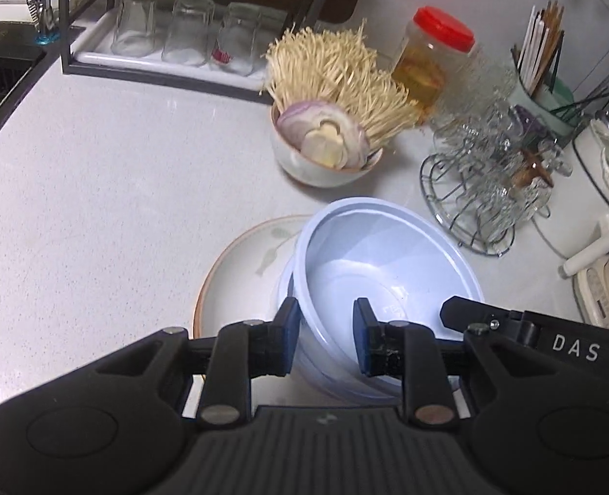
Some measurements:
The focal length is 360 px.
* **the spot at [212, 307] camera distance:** 9.4 inches
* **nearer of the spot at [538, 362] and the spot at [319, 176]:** the spot at [538, 362]
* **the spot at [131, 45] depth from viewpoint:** 15.5 inches
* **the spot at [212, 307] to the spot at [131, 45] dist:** 15.0 inches
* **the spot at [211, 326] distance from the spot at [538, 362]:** 7.9 inches
